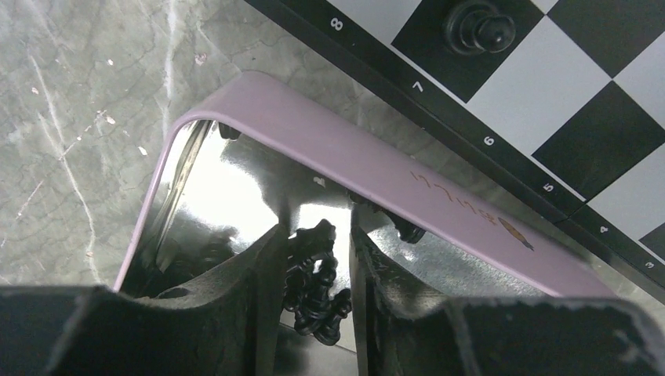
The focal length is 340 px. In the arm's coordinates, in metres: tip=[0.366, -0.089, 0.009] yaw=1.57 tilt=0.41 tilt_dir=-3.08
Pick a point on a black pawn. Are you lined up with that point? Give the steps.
Black pawn: pixel (326, 333)
Spot straight below the gripper: (318, 227)
Gap right in the picture ≈ 0.005 m
Gap up in the picture ≈ -0.057 m
Picture right, in the arm's axes = (cos(yaw), sin(yaw)) = (cos(1.57), sin(1.57)) = (0.001, 1.000)
Picture up, in the arm's axes = (-sin(yaw), cos(yaw)) = (-1.000, 0.001)
Move = gap right × picture right + gap up × picture up = 0.005 × (0.001, 1.000) + (-0.057) × (-1.000, 0.001) = (0.057, 0.005) m
Target = tip + move = (0.366, -0.089) + (0.057, 0.005) = (0.423, -0.084) m
Length of the move = √(0.057² + 0.005²) = 0.057 m
Lined up (within 0.02 m)? 0.057 ≥ 0.02, so no
